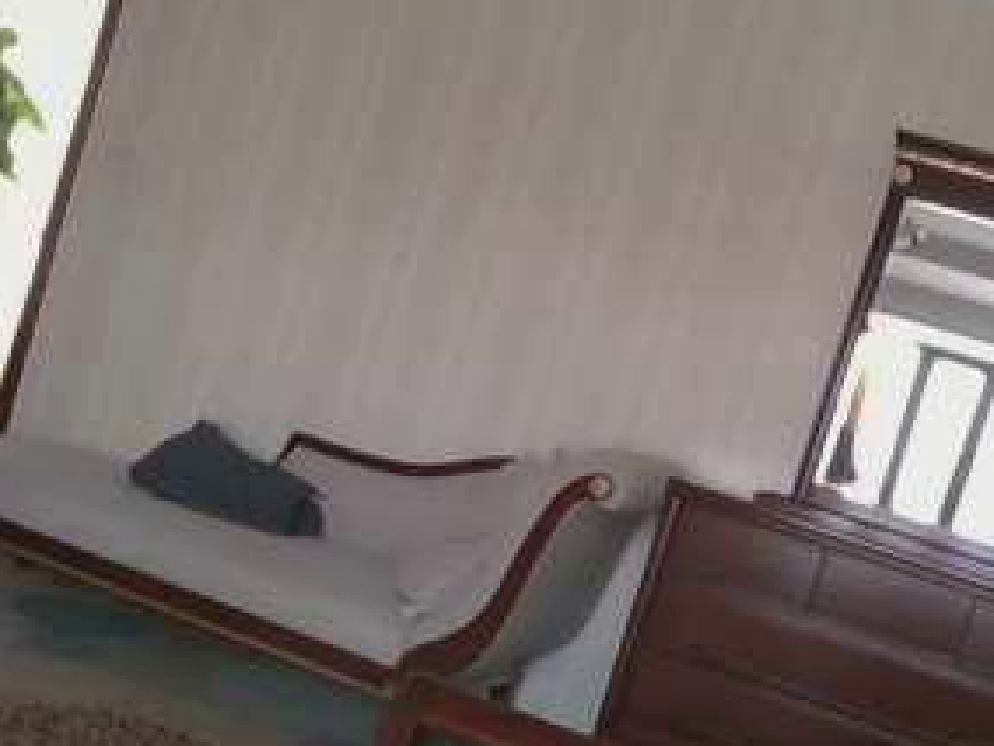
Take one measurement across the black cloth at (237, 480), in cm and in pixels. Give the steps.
Real span ≈ 45.4 cm
Edges: (157, 448), (320, 513)
Span in the image = sqrt((320 - 157)^2 + (513 - 448)^2) = 175 px
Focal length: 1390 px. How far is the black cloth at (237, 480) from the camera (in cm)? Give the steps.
Depth = focal length * real span / span in the image = 1390 * 45.4 / 175 = 360.6 cm
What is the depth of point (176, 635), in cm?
378.0
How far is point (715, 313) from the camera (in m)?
3.689
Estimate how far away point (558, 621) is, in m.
3.399
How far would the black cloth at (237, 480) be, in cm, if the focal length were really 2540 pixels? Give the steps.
Depth = focal length * real span / span in the image = 2540 * 45.4 / 175 = 658.9 cm
